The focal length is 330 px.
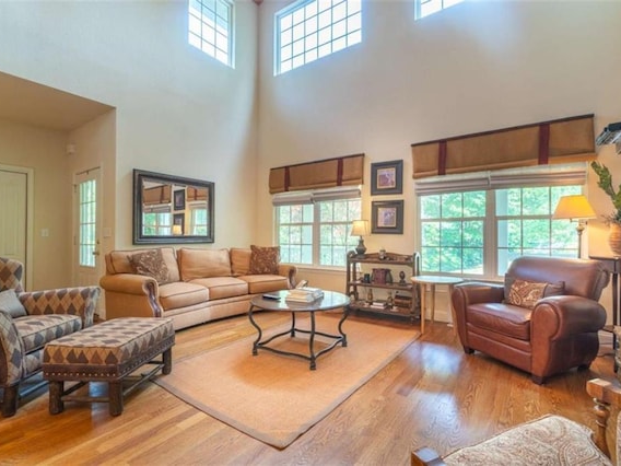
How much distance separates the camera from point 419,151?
13.8 ft

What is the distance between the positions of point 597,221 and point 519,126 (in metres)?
1.27

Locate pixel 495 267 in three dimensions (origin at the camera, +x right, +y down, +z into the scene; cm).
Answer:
(220, 41, 376)

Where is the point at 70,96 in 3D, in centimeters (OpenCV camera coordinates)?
(-270, -154, 381)

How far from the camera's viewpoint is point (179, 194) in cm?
480

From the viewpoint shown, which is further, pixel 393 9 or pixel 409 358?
pixel 393 9

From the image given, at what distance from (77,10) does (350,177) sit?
12.3 feet

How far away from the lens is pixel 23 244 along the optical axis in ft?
15.3

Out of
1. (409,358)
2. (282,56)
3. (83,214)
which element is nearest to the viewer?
(409,358)

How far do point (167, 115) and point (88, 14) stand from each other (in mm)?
1292

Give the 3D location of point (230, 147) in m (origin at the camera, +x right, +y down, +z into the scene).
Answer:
(-1.33, -1.44, 5.51)

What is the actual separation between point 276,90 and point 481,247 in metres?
4.23

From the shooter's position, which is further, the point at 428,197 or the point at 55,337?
the point at 428,197

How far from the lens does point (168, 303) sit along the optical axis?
357cm

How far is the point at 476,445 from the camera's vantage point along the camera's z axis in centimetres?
94

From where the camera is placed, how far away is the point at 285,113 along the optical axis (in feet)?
18.3

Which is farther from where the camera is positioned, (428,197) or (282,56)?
(282,56)

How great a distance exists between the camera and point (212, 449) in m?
1.66

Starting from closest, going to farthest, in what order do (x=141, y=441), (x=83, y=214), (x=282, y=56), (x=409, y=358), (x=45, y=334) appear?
(x=141, y=441) → (x=45, y=334) → (x=409, y=358) → (x=83, y=214) → (x=282, y=56)

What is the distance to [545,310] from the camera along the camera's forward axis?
2239 mm

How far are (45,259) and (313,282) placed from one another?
153 inches

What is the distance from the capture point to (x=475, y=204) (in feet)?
12.9

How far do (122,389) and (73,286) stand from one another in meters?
3.59
